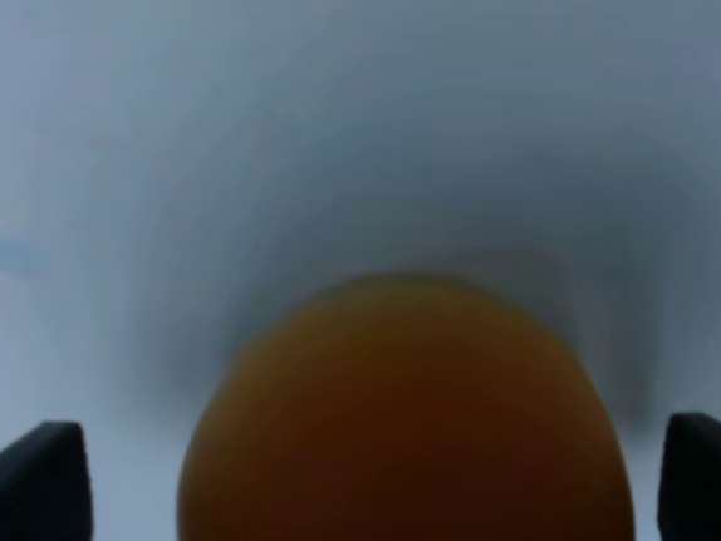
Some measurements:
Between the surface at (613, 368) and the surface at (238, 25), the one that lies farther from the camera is the surface at (613, 368).
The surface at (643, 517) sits sixteen centimetres from the camera.
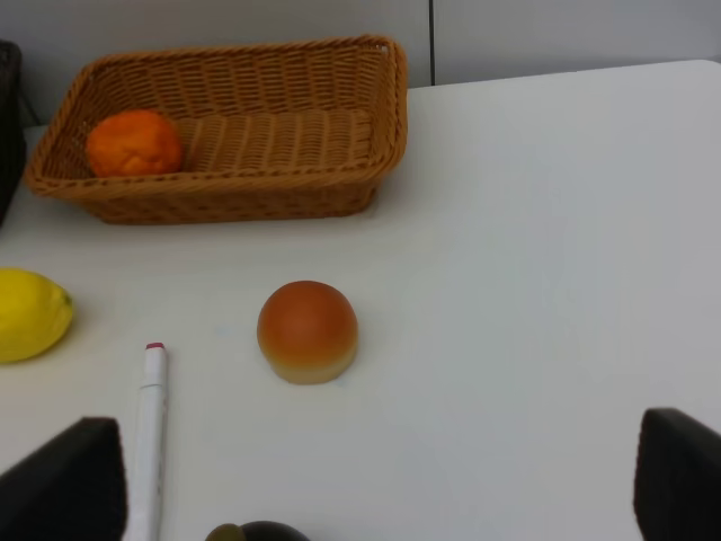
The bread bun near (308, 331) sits forty-one centimetres from the camera.
